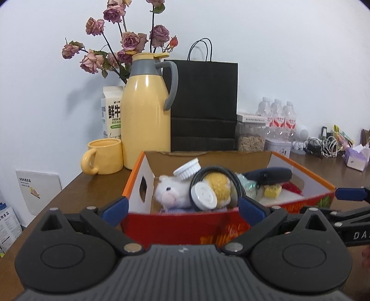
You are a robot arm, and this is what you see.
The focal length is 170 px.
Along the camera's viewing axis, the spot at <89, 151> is 37 centimetres out.
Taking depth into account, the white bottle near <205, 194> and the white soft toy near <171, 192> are 5 centimetres apart.
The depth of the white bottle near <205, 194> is 22 centimetres.
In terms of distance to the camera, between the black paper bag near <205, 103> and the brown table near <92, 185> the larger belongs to the black paper bag.
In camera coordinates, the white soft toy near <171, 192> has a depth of 24 centimetres.
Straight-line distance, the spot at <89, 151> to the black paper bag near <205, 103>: 38 centimetres.
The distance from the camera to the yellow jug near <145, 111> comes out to 40 centimetres.
